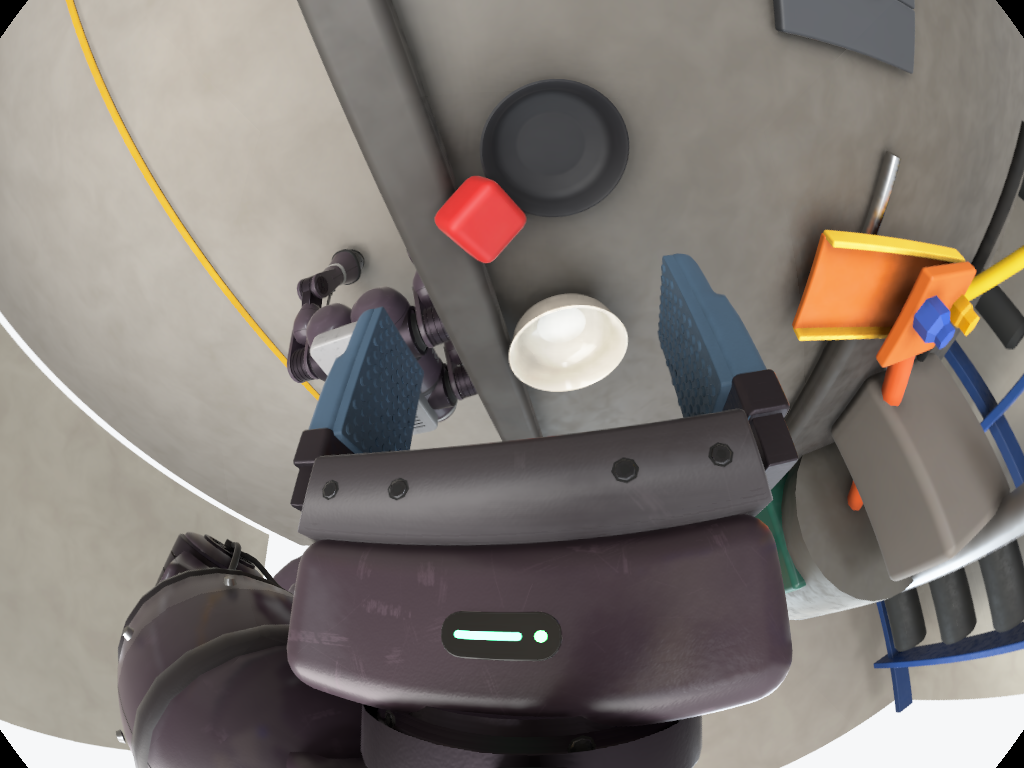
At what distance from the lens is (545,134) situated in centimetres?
21.6

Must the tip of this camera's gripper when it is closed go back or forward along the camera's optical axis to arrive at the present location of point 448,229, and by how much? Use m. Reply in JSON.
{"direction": "forward", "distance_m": 0.081}

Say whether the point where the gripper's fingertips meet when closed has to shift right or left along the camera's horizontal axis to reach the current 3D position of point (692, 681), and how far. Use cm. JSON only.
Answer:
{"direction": "right", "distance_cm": 2.0}

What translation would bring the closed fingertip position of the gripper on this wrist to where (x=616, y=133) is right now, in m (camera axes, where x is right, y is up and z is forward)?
(0.065, 0.145, 0.075)

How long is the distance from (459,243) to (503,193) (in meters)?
0.042

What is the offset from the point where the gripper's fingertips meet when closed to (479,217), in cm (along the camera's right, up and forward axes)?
(-2.5, 7.8, 8.0)

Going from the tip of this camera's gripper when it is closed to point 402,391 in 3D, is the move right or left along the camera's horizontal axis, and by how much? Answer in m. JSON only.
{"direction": "left", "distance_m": 0.045}

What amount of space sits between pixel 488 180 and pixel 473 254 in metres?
0.049

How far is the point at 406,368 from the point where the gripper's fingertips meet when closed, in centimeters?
4.9

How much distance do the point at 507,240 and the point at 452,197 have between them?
0.046 m

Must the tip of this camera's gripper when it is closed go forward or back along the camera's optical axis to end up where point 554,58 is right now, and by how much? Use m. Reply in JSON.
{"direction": "forward", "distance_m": 0.048}

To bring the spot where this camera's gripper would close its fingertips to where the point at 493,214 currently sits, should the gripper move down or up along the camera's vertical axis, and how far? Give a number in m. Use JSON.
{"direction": "up", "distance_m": 0.081}

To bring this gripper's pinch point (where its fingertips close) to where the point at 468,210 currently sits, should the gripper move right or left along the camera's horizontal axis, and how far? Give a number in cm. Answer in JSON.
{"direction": "left", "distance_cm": 3.1}

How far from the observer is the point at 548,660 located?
0.145ft

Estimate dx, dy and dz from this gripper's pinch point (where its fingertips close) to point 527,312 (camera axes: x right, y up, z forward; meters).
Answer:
(0.008, 0.039, 0.188)

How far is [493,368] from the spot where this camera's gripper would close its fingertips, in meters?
0.233

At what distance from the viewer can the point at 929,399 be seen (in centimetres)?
34.1

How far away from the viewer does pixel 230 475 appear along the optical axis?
97.23 inches

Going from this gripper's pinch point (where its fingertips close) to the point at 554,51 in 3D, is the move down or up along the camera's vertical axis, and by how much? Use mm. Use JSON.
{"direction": "up", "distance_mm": 194}

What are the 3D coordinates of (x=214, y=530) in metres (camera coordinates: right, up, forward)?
(-3.200, -1.576, 2.887)
